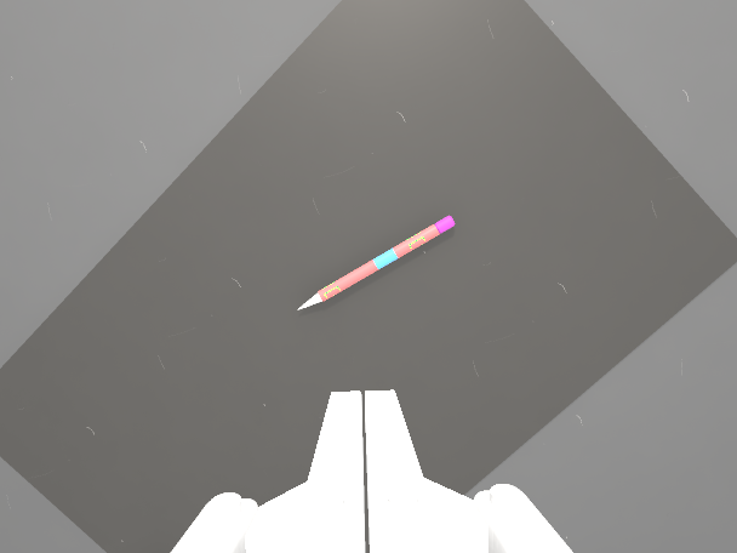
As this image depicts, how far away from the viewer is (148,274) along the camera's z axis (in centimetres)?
38.4

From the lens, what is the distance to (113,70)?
1.199ft

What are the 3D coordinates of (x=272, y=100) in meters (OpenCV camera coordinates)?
(-0.070, -0.127, 0.363)

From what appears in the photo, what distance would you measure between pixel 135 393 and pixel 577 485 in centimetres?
35.8

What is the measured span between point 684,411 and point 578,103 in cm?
24.6

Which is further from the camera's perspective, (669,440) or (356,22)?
(669,440)

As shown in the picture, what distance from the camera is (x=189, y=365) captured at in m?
0.39

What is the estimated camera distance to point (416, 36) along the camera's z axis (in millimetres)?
354

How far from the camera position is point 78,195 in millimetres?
379

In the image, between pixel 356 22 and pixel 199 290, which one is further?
pixel 199 290

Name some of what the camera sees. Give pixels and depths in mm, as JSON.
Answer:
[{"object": "pen", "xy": [381, 261], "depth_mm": 368}]

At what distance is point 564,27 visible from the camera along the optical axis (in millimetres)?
352

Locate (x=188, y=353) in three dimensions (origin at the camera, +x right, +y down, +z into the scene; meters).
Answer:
(-0.141, 0.060, 0.392)

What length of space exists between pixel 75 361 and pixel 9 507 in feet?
0.48

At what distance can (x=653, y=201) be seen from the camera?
1.197 ft

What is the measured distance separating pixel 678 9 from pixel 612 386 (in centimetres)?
27.1

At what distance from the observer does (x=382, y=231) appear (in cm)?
37.4
